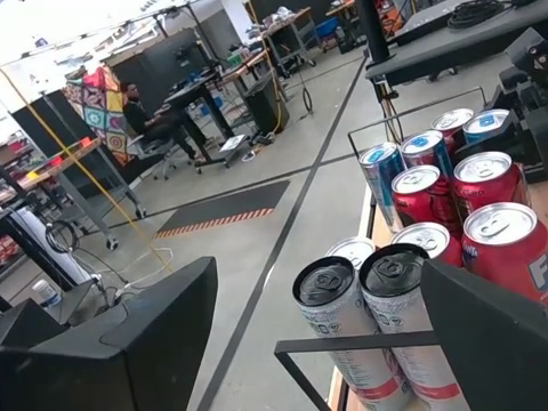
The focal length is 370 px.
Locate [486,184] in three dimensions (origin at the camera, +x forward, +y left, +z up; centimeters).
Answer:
(35.3, -20.8, 2.1)

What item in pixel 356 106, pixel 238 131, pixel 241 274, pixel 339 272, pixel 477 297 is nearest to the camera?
pixel 477 297

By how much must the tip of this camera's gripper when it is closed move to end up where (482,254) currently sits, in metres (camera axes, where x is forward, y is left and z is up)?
(0.185, -0.156, -0.019)

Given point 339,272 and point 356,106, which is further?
point 356,106

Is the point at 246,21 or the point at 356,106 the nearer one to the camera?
the point at 356,106

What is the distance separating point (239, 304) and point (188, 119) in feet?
9.154

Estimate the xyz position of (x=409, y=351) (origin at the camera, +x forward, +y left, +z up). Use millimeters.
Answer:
(277, -103, -111)

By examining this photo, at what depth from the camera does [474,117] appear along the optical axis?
435 millimetres

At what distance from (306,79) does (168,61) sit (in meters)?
2.492

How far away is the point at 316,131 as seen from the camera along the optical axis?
390.7 centimetres

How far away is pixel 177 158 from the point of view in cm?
600.1

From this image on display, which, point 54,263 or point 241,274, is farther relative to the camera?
point 54,263

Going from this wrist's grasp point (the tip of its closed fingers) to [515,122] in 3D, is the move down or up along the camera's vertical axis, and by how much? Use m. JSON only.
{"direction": "up", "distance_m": 0.109}

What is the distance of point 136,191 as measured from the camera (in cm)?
551.0

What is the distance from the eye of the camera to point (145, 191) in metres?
5.312

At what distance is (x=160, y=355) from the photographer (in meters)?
0.070

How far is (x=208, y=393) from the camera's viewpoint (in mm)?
1701

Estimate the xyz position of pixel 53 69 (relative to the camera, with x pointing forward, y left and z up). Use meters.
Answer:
(5.065, 2.977, 1.842)

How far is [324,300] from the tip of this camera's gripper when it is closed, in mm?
184

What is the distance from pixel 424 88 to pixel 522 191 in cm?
348.5

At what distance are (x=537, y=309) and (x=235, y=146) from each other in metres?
4.373

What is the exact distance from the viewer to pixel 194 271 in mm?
94

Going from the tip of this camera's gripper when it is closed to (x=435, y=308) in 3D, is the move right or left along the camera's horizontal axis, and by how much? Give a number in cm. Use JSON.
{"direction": "right", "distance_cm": 2.9}

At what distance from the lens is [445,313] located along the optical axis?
91 mm

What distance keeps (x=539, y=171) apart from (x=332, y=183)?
229.8cm

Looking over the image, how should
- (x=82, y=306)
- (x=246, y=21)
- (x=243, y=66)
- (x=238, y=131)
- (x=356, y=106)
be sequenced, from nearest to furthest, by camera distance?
(x=82, y=306), (x=356, y=106), (x=243, y=66), (x=238, y=131), (x=246, y=21)

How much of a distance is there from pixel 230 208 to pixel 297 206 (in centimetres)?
80.8
